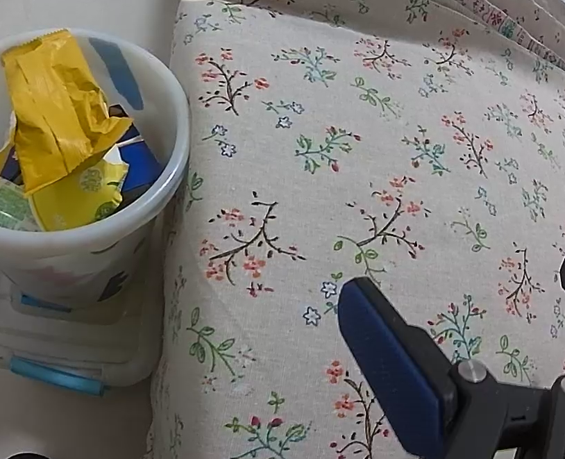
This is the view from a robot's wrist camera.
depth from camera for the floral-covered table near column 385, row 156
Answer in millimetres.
284 mm
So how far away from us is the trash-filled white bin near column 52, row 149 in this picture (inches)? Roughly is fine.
8 in
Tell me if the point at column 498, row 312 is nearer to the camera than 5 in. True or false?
false
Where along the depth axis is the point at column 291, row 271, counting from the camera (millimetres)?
224 mm
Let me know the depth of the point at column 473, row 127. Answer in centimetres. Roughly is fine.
33 cm
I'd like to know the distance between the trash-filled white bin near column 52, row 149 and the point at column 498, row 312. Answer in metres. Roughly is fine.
0.29 m
